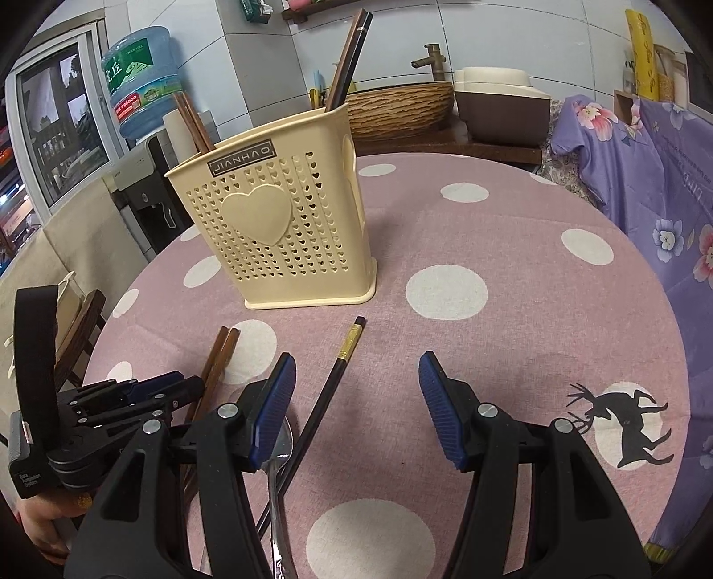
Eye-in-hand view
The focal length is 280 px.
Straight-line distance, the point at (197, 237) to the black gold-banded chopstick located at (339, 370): 0.419 metres.
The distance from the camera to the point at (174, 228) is 0.778 metres.
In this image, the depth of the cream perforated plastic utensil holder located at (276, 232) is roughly 0.194 metres.
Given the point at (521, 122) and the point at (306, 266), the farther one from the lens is the point at (521, 122).
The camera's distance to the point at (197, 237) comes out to 0.449 metres.
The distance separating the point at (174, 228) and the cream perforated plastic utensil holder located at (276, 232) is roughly 0.834 metres.
